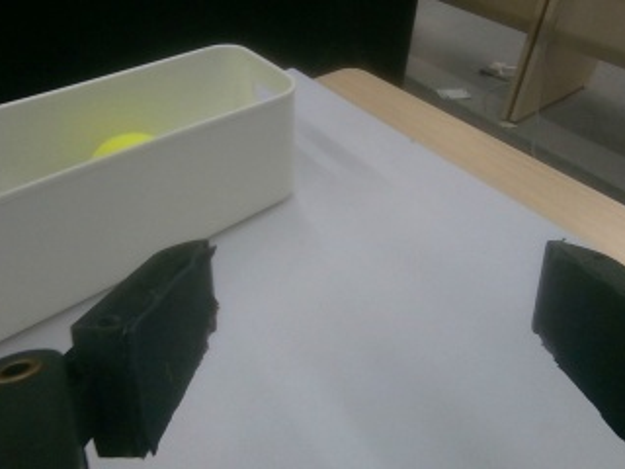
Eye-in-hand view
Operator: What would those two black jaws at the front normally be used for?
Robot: They are normally used to grip and hold objects.
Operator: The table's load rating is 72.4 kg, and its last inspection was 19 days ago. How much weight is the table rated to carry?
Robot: The table is rated to carry 72.4 kg.
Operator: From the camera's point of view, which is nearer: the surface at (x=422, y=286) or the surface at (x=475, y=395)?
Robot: the surface at (x=475, y=395)
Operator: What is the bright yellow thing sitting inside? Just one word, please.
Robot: Container
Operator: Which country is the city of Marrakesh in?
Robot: Marrakesh is in Morocco.
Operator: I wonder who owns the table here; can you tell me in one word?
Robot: Unknown
